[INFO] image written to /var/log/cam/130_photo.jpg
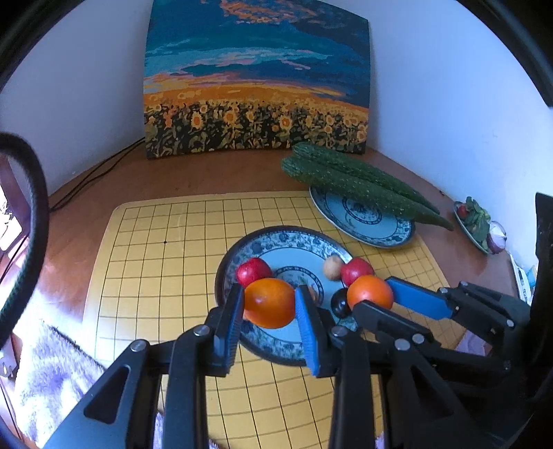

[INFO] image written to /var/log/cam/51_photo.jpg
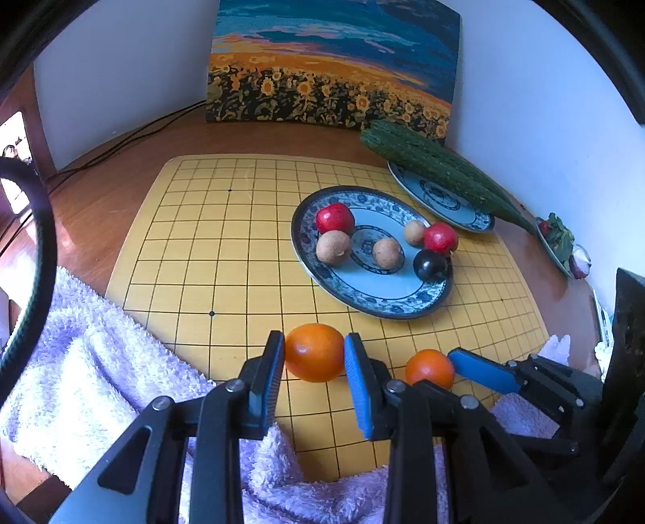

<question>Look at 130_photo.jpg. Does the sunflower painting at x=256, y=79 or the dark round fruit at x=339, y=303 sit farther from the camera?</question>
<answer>The sunflower painting is further away.</answer>
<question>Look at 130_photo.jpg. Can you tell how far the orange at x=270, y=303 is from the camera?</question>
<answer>The orange at x=270, y=303 sits about 0.120 m away.</answer>
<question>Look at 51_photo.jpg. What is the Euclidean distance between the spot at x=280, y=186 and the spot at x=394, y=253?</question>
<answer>Close to 0.136 m.</answer>
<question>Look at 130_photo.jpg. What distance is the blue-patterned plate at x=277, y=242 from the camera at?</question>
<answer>0.231 m.</answer>
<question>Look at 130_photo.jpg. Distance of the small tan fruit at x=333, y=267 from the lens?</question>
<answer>0.199 m, roughly.</answer>
